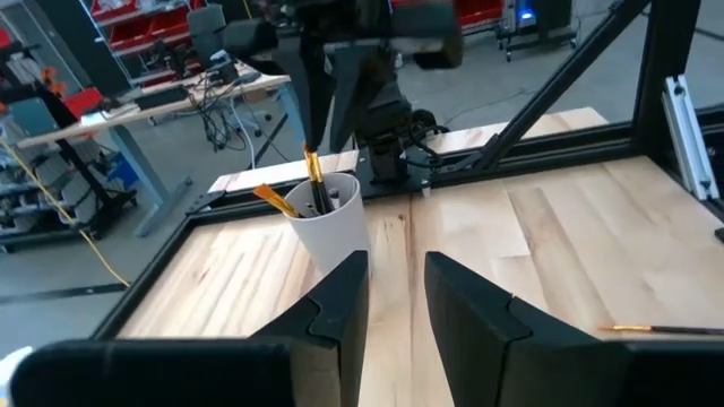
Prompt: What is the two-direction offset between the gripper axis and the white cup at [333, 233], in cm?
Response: 4.3 cm to the left; 9.8 cm down

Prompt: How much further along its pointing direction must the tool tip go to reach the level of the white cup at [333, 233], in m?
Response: 0.245 m

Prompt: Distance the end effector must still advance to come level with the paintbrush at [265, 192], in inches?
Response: 9.1 in

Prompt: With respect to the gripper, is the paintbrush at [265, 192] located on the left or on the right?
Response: Left

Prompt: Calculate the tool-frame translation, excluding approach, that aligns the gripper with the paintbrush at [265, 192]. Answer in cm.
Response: 10.4 cm to the left; 4.9 cm down

